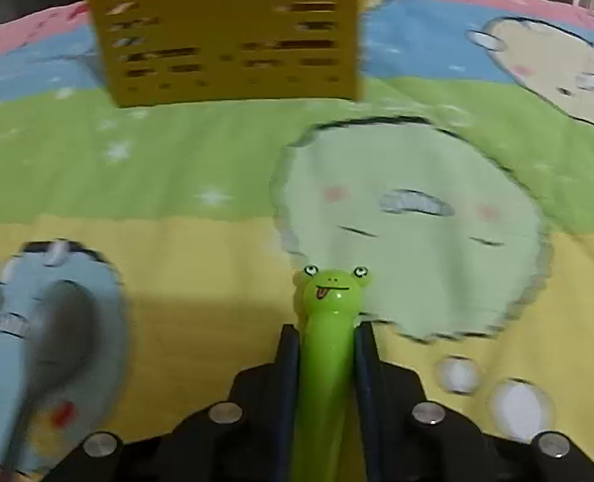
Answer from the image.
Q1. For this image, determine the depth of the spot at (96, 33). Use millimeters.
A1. Roughly 195 millimeters.

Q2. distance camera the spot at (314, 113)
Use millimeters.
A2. Roughly 206 millimeters.

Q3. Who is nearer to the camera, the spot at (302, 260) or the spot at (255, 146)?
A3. The spot at (302, 260).

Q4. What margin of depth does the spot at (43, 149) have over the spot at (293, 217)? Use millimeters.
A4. Roughly 46 millimeters.

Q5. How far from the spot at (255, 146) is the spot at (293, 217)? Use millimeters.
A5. Roughly 48 millimeters.

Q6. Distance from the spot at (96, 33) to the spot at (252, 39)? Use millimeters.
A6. Roughly 93 millimeters.

